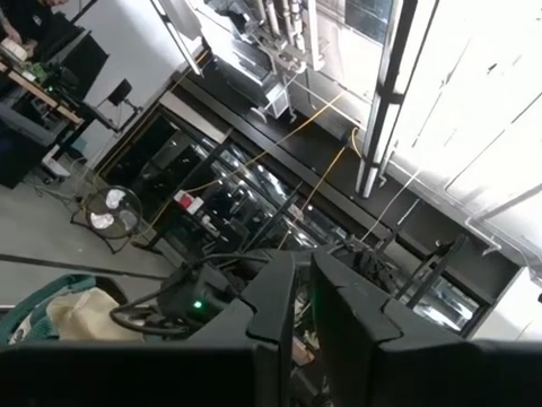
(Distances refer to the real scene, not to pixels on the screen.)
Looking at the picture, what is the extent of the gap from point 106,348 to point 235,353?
12mm

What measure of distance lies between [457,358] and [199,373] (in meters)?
0.03

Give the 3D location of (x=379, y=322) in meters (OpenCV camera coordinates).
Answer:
(0.019, 0.021, 0.064)

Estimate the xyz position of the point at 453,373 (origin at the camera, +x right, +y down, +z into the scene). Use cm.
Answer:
(1.9, 1.8, 3.9)

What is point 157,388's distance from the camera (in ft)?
0.12

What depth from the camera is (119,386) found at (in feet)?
0.12

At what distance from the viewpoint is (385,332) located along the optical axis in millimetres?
60

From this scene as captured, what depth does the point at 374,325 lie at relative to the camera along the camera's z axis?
63mm

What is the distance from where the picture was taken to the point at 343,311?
7.4cm

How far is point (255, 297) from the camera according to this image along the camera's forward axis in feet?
0.24

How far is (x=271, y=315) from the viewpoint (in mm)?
66

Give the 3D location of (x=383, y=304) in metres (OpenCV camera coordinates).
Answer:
(0.022, 0.020, 0.071)

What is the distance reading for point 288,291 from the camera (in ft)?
0.25

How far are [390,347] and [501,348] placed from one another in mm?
22

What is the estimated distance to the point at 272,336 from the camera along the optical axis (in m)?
0.06
